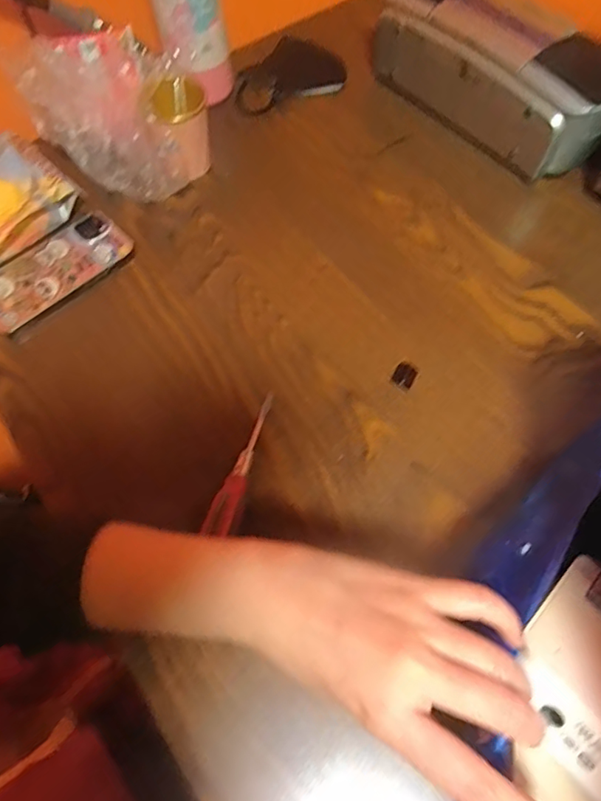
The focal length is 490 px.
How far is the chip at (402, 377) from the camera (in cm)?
41.5
